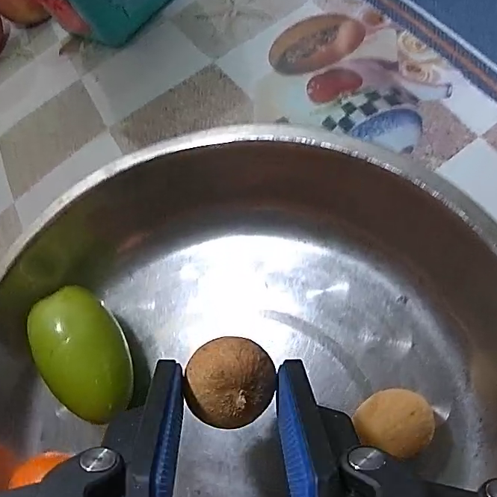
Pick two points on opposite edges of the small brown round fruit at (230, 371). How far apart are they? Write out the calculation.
Actual span ≈ 2.4 cm
Endpoints: (230, 336), (230, 429)
Span in pixels = 429 - 336 = 93 px
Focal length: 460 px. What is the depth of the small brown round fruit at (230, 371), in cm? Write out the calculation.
Depth = focal length * actual span / span in pixels = 460 * 2.4 / 93 = 11.9 cm
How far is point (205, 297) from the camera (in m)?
0.179
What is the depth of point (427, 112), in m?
0.177
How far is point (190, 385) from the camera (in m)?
0.115
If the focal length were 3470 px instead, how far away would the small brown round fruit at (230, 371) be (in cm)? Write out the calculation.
Depth = focal length * actual span / span in pixels = 3470 * 2.4 / 93 = 89.5 cm
